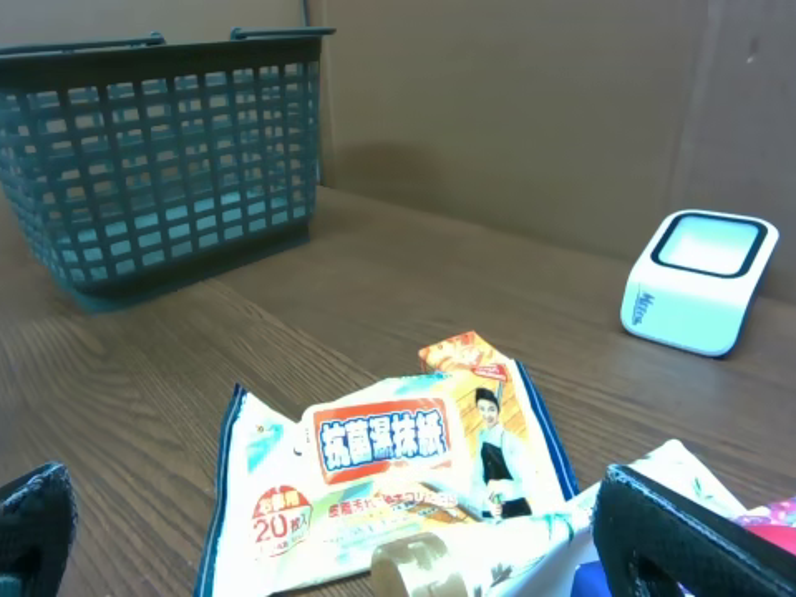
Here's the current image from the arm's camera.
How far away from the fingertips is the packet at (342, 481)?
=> 22 cm
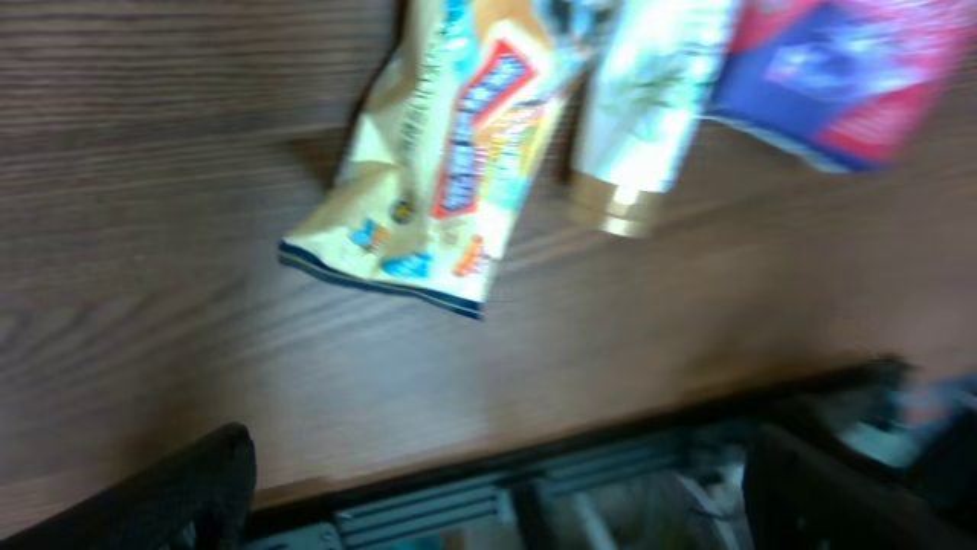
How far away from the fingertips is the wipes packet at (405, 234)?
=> 17 cm
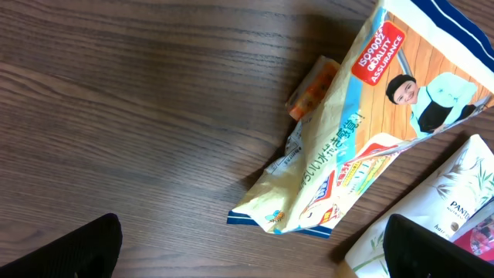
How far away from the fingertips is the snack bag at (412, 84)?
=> 12 cm
